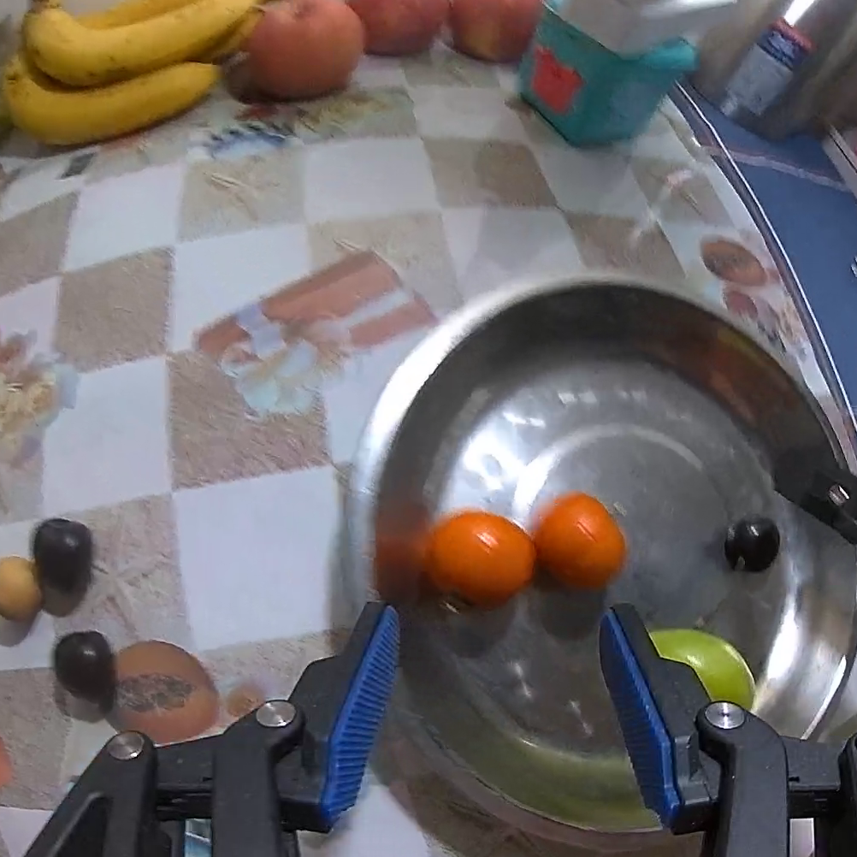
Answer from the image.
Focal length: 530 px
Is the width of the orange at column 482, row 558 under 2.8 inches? Yes.
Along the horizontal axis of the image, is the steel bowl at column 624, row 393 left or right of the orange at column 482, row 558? Right.
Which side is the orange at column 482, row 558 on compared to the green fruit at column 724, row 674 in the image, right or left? Left.
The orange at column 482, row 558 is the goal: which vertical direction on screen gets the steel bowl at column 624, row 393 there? Down.
